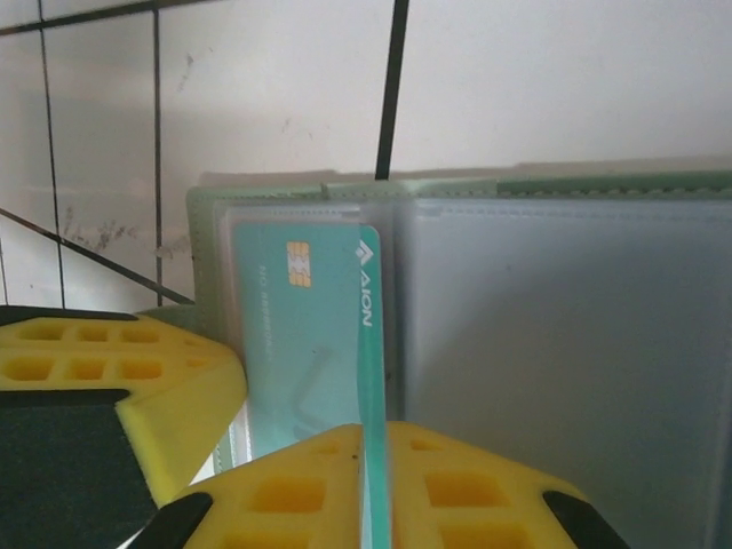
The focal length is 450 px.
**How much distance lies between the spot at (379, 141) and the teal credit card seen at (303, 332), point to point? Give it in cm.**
5.2 cm.

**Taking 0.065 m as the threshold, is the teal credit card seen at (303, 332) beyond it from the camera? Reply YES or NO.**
YES.

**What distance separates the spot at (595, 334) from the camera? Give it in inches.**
3.1 in.

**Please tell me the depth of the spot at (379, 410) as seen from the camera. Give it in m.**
0.105 m.

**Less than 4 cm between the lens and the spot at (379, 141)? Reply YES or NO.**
NO.

